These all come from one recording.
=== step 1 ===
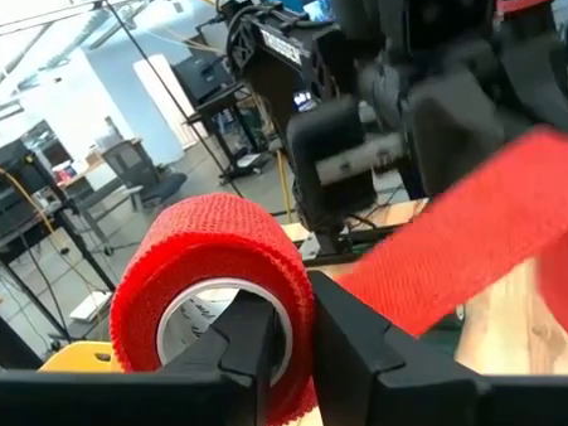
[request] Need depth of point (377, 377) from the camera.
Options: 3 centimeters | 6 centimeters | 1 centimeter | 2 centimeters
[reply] 6 centimeters
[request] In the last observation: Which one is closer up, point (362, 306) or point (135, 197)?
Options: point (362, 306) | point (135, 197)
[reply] point (362, 306)
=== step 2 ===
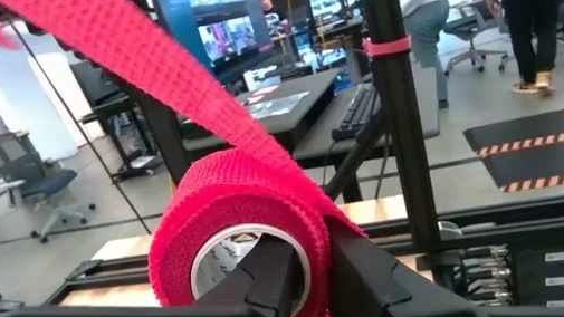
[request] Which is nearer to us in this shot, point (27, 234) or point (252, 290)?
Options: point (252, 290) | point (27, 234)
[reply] point (252, 290)
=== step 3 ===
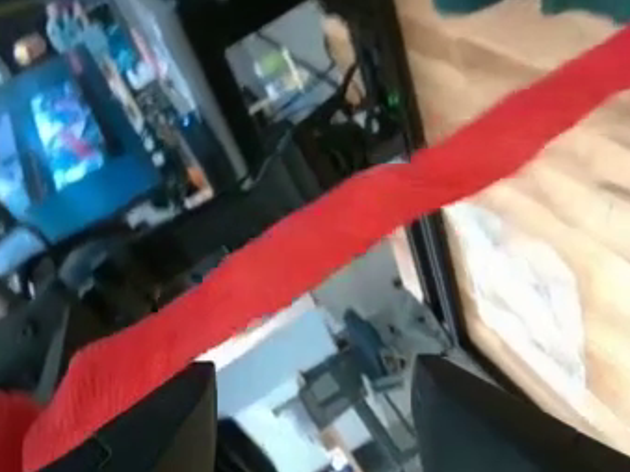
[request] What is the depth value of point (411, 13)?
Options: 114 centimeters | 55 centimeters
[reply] 55 centimeters
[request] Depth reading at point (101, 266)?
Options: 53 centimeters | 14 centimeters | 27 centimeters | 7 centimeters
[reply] 27 centimeters
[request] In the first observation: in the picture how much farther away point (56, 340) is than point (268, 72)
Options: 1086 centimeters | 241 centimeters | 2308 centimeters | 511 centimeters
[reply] 241 centimeters
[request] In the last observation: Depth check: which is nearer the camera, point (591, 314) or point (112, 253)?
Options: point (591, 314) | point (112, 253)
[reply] point (112, 253)
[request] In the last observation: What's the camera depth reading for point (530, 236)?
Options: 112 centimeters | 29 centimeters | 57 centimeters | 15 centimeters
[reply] 57 centimeters
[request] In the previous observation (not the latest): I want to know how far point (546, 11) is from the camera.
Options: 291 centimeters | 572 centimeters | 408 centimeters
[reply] 291 centimeters
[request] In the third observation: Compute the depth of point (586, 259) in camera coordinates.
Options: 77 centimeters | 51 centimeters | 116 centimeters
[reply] 51 centimeters
